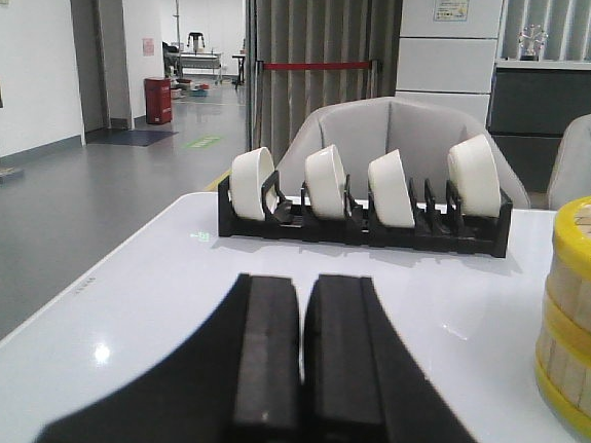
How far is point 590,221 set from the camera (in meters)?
0.396

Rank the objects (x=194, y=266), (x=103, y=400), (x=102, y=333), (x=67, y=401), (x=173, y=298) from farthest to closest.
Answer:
(x=194, y=266)
(x=173, y=298)
(x=102, y=333)
(x=67, y=401)
(x=103, y=400)

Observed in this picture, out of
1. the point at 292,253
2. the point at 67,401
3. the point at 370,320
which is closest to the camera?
the point at 370,320

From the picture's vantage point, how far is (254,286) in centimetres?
10.8

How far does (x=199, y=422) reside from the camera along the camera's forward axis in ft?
0.224

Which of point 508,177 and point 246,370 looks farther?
point 508,177

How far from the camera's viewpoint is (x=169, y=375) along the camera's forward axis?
3.06 inches

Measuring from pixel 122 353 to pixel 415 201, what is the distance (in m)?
0.462

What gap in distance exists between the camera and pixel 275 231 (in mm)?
721

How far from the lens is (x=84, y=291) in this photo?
1.892ft

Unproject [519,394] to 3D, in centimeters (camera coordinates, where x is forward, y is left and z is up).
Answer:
(41.9, -18.3, -14.1)

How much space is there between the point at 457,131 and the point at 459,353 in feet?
2.012

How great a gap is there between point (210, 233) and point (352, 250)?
211mm

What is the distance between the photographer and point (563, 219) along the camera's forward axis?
41.2 centimetres

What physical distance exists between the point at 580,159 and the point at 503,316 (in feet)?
1.885

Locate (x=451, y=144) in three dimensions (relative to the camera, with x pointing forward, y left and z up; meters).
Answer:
(0.981, -0.306, 0.151)

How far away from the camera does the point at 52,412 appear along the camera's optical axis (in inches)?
15.52

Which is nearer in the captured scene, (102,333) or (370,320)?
(370,320)

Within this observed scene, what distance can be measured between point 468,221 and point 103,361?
1.610 ft

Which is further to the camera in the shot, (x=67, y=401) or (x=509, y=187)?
(x=509, y=187)

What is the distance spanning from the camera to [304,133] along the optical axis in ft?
3.280

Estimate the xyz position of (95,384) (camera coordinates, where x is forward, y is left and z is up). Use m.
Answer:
(0.426, 0.164, -0.134)

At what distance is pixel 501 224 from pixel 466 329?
0.699 feet
